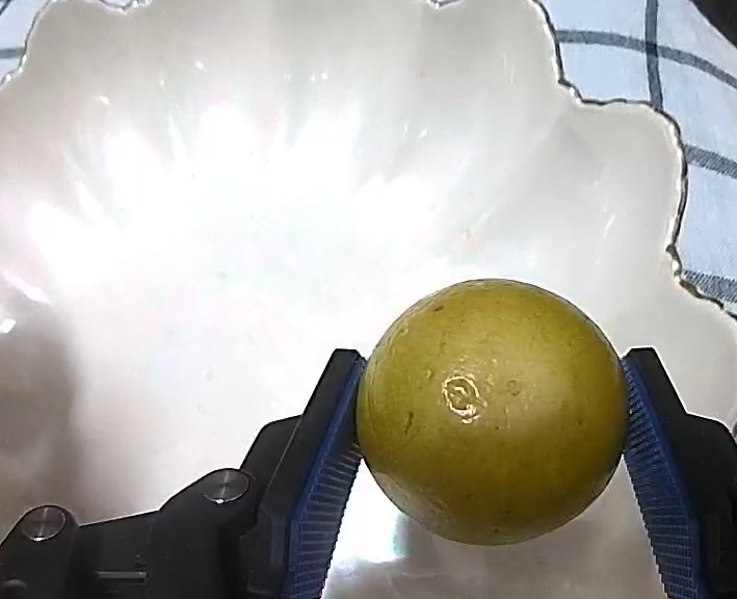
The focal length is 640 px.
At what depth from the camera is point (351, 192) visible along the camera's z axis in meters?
0.22

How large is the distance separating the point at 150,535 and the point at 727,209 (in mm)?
206

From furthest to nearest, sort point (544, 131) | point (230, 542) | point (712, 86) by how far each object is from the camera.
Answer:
point (712, 86)
point (544, 131)
point (230, 542)

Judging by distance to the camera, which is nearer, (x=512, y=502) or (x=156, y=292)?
(x=512, y=502)

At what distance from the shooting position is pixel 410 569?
0.555 feet

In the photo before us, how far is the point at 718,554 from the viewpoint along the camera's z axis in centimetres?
6.4

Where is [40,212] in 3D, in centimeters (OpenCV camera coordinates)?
(-13.2, -2.8, 23.0)

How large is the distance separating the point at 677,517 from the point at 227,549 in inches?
2.25

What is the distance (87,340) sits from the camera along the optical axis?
0.736 feet

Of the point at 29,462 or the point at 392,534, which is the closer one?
the point at 392,534

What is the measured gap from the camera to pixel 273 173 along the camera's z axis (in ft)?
0.76

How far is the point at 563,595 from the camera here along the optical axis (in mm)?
135

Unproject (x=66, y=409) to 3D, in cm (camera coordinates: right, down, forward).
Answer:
(-11.0, 4.2, 21.1)

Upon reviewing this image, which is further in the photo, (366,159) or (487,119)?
(366,159)

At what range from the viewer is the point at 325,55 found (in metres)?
0.21

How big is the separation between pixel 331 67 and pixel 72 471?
0.17 meters

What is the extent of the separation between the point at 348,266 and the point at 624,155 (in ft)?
0.33

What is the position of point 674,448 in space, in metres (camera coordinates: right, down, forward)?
(0.042, 0.023, 0.082)

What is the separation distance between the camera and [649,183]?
145 mm

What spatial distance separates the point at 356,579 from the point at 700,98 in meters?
0.22

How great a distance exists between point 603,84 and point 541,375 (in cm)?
18.0

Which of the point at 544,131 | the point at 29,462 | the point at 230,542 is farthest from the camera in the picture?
the point at 29,462

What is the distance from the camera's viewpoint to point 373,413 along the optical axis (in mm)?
101
